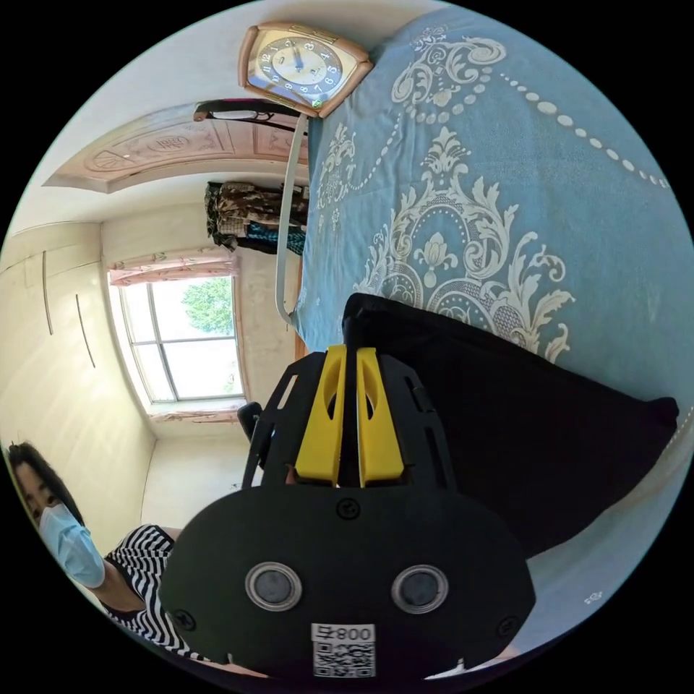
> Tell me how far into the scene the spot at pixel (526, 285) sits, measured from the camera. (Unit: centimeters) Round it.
About 9 centimeters
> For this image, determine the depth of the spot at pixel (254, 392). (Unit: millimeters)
About 2828 millimeters
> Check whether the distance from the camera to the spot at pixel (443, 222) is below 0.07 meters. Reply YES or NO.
NO
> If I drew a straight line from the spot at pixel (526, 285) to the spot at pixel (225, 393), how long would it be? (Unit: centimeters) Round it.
About 343 centimeters
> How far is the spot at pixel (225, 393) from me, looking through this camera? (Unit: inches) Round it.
About 109 inches
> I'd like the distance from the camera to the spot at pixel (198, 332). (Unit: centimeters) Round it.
About 219 centimeters
